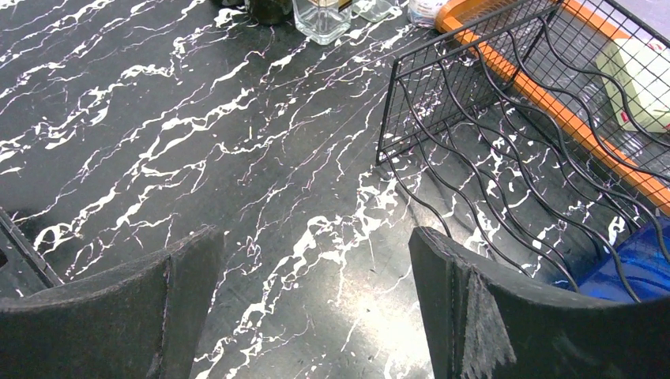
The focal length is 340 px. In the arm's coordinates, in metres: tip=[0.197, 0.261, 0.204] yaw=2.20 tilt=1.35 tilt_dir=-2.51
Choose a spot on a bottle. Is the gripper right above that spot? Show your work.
Bottle: pixel (314, 17)
Spot straight below the gripper: (329, 306)
Error right in the image ≈ -0.015 m
Error up in the image ≈ 0.343 m
Image right, in the arm's axes = (cos(yaw), sin(yaw)) = (cos(2.20), sin(2.20)) = (-0.589, 0.808)
Image up, in the arm's axes = (-sin(yaw), cos(yaw)) = (-0.808, -0.589)
Move = error right × image right + error up × image up = -0.015 × (-0.589, 0.808) + 0.343 × (-0.808, -0.589) = (-0.268, -0.214) m
Target = tip + move = (0.197, 0.261) + (-0.268, -0.214) = (-0.071, 0.047) m
Length of the move = √((-0.268)² + (-0.214)²) = 0.343 m
Lined up (within 0.02 m)? 0.343 ≥ 0.02, so no
